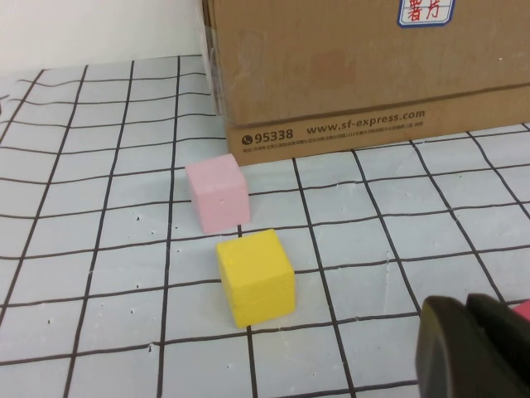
Operator: Before I do anything, I need to know how wide the pink cube @ 218,182 is. In centimetres, please.
Robot: 3.7 centimetres.
Operator: Which is the more distant of the pink cube @ 218,182 and the yellow cube @ 254,265?
Robot: The pink cube.
